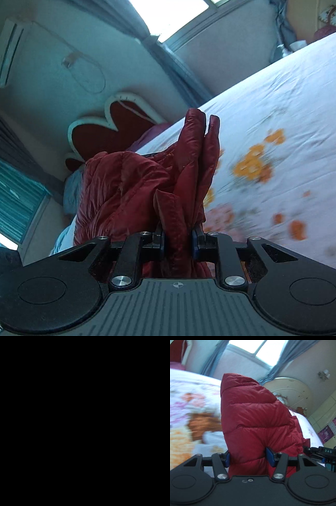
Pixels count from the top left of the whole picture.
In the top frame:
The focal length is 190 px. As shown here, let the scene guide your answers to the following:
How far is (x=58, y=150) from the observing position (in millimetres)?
1996

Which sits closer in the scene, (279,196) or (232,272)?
(232,272)

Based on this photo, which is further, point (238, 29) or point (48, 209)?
point (48, 209)

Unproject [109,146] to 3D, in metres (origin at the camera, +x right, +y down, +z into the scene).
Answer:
(-0.564, -0.211, 1.787)

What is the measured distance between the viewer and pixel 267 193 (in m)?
0.237

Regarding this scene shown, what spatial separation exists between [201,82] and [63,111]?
51.87 inches

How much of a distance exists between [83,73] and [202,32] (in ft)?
3.236

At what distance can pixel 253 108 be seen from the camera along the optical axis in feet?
1.154

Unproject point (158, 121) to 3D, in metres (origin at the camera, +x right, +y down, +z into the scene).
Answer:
(-0.077, -0.380, 1.543)

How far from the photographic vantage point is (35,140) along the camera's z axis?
6.288 feet

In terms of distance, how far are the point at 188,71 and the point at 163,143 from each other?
2.728 feet

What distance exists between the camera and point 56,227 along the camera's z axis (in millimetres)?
1740

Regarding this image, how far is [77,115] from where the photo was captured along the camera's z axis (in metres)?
1.651

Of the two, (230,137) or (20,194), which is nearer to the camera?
(230,137)

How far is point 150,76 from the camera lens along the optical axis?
4.349ft

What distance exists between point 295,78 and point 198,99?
0.997 meters

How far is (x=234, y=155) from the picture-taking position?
1.074ft
